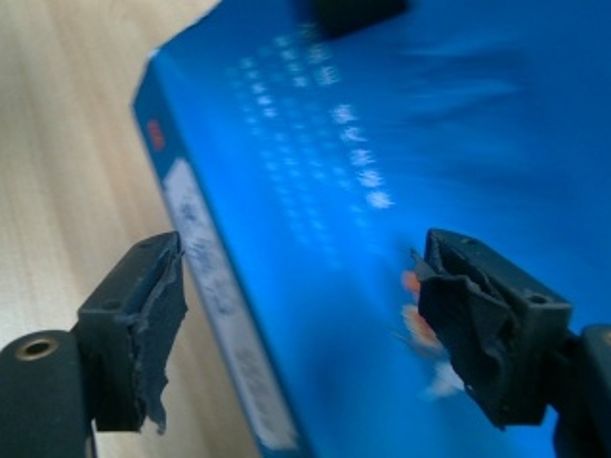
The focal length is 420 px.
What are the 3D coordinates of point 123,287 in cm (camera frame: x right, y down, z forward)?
(-3.1, 1.0, 6.8)

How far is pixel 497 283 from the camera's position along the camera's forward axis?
71 mm

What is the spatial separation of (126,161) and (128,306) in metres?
0.152

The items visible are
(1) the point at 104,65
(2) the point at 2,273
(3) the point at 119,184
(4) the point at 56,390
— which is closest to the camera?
(4) the point at 56,390

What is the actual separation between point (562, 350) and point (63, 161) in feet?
0.654

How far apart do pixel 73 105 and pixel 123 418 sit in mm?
194

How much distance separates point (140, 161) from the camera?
19.9 cm

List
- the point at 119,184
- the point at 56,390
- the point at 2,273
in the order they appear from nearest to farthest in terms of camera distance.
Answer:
1. the point at 56,390
2. the point at 2,273
3. the point at 119,184

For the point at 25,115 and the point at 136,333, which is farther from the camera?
the point at 25,115

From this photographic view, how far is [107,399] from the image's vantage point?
0.062 meters

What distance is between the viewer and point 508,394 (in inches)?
2.62

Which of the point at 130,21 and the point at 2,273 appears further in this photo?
the point at 130,21

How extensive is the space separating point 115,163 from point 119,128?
0.95 inches

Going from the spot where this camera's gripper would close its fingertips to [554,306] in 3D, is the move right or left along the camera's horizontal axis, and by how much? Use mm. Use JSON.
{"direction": "right", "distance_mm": 38}

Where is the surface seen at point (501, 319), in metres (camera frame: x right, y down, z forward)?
(0.031, 0.014, 0.069)

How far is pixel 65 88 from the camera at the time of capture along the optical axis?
0.211 metres

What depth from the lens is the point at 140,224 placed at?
0.179 meters

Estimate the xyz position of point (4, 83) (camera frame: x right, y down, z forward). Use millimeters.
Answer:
(-156, -76, 201)

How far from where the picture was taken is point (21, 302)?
145 mm

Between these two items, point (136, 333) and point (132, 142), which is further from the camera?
point (132, 142)

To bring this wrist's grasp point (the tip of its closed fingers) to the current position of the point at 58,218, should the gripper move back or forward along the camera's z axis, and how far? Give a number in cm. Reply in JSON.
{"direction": "forward", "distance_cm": 5.5}

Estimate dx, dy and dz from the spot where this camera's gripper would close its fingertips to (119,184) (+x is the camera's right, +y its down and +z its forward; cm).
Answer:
(-8.6, -2.8, 7.5)

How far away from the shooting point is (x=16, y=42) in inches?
8.63

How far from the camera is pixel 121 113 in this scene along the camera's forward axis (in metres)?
0.213

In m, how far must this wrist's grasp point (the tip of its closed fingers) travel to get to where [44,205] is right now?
0.126

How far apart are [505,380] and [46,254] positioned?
16.3 cm

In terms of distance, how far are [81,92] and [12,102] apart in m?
0.033
